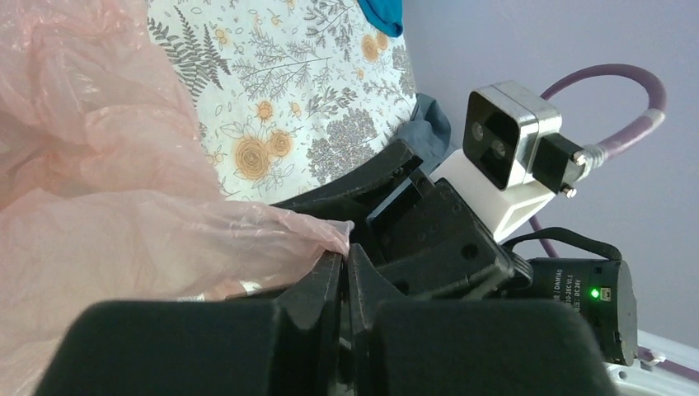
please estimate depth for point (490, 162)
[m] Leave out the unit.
0.176
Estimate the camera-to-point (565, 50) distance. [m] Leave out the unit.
0.543
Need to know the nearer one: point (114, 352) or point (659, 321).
point (114, 352)
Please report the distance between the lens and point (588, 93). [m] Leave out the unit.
0.542
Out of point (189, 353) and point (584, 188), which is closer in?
point (189, 353)
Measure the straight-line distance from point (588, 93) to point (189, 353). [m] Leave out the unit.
0.663
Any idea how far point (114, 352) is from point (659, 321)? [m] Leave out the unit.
0.804
